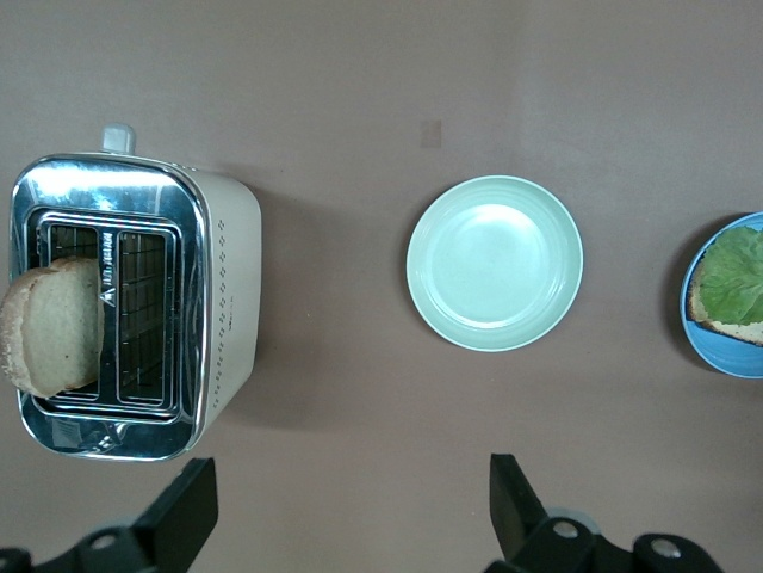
Can you tell me which way the gripper should slide sideways to avoid the slice?
A) right B) left
A
Measured directly from the gripper's fingertips, is the toaster more than 5 in away?
A) Yes B) No
A
As seen in the frame, should the slice be carried up or down to reach the toaster?
A) up B) down
A
